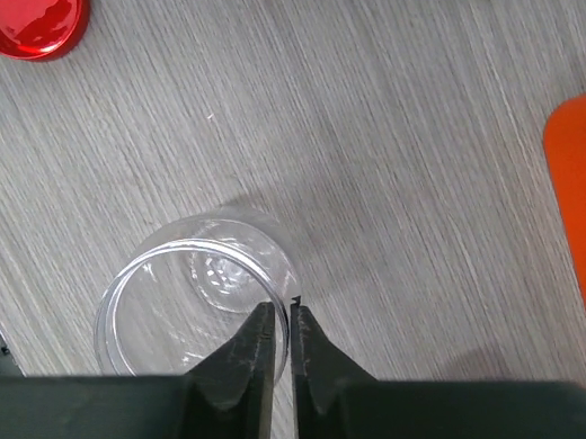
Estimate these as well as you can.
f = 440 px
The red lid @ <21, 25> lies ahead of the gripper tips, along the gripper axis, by 168 millimeters.
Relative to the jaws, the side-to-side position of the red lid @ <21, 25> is 144 millimeters left.
